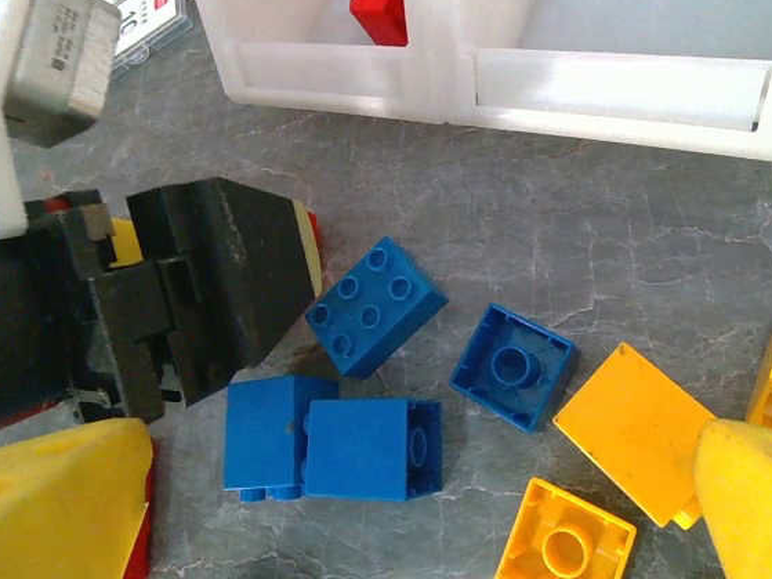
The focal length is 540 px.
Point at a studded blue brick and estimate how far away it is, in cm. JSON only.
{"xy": [374, 448], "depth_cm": 17.8}
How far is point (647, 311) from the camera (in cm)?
18.7
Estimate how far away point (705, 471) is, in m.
0.090
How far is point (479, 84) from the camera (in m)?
0.195
